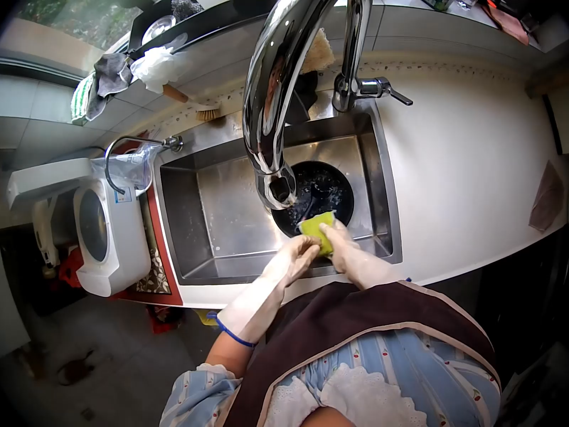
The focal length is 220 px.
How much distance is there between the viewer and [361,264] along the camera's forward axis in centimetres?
40.7

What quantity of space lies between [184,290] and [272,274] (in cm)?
38.1

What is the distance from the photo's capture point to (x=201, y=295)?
63.8cm

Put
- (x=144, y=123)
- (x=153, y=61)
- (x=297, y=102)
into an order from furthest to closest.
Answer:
(x=144, y=123), (x=297, y=102), (x=153, y=61)

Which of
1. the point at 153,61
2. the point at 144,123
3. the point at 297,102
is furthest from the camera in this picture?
the point at 144,123

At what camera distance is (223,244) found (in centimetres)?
79.9

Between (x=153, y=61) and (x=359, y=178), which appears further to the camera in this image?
(x=359, y=178)

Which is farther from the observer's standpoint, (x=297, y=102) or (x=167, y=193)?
(x=167, y=193)

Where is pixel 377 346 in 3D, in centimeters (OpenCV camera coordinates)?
(11.9, 17.0, 22.5)

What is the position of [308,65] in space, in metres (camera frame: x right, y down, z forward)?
(0.045, -0.286, 0.352)

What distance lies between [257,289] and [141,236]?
0.417 metres

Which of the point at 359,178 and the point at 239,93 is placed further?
the point at 359,178

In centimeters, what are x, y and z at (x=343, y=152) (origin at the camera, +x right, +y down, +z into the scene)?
(19.8, -20.4, 69.4)

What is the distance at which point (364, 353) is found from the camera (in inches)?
8.48

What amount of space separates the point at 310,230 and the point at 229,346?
1.082 ft

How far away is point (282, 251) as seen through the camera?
436 mm

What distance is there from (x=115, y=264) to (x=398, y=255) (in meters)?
0.728

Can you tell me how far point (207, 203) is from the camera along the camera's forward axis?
78.8cm

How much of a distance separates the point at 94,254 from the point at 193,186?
465 millimetres

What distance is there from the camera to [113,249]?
448 mm

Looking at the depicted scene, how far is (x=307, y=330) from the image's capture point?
0.283 meters

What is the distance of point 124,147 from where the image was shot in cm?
57.8

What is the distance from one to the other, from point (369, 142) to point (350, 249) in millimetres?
392
